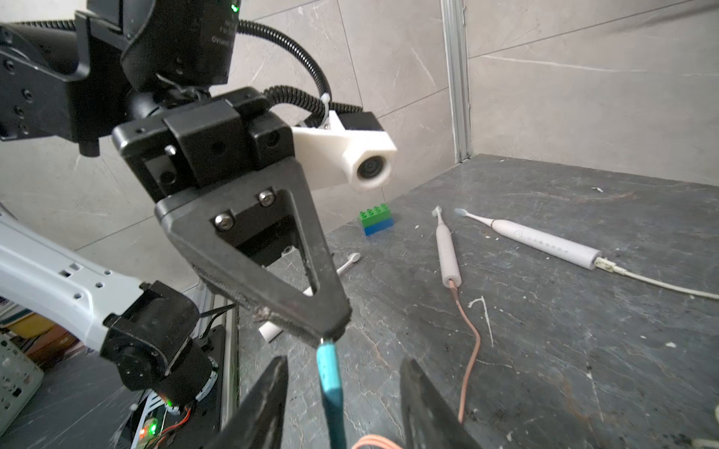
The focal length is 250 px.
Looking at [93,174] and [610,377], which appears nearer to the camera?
[610,377]

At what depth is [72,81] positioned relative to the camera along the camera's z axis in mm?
134

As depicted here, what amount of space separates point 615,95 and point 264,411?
2.143 ft

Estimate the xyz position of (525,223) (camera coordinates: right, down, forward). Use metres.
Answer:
(0.296, -0.002, 0.415)

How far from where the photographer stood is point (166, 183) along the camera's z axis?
0.11 m

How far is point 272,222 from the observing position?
0.422ft

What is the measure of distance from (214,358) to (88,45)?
37.0 centimetres

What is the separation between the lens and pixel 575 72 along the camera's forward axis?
0.47 meters

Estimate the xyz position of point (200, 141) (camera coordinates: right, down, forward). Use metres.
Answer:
(-0.059, -0.032, 0.102)

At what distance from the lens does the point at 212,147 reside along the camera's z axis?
0.361 feet

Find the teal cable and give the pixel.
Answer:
[328,373]

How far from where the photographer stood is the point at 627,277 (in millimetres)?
290

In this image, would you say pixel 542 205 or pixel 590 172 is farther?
pixel 590 172

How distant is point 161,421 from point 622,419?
1.537 feet

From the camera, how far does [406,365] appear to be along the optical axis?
0.09 m

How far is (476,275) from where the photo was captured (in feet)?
1.18

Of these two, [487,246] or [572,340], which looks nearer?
[572,340]

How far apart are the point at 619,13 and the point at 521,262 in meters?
0.40
